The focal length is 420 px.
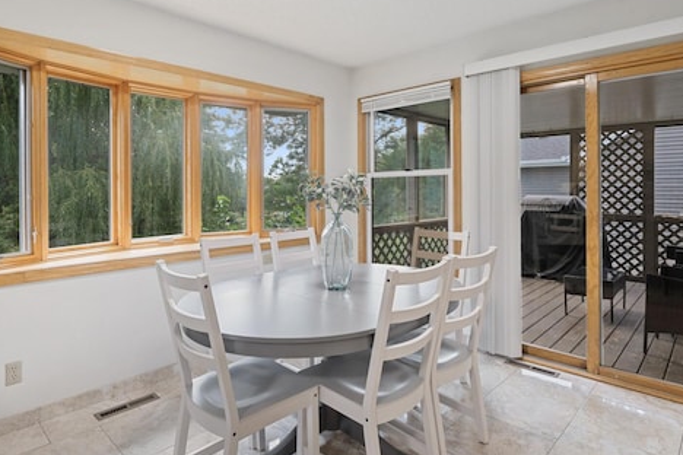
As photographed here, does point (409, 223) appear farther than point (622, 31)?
Yes

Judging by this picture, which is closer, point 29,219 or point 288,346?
point 288,346

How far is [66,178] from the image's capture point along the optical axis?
2.63 metres

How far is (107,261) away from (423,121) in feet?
9.11

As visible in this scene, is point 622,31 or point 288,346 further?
point 622,31

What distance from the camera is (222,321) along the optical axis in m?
1.69

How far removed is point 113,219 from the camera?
292 centimetres

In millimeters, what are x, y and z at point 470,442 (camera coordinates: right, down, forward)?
(644, 1077, 2233)

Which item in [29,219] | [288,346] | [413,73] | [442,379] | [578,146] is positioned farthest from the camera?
[413,73]

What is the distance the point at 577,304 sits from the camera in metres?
3.14

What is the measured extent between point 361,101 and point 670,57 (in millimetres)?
2357

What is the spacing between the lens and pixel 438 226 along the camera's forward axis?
373 cm

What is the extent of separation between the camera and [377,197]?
13.7 feet

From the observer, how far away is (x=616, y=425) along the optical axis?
95.6 inches

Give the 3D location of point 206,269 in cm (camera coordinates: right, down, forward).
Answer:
(-81, 24, 247)

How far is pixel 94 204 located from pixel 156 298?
79cm

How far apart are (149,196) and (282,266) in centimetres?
115

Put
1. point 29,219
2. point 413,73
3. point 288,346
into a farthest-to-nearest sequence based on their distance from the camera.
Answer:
1. point 413,73
2. point 29,219
3. point 288,346

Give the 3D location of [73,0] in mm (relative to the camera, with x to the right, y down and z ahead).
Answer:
(-1570, -1329, 2259)

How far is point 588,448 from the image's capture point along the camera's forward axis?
7.26 ft

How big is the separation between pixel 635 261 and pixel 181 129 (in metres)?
3.40

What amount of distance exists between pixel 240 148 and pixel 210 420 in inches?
98.4

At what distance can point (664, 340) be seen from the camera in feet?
9.45
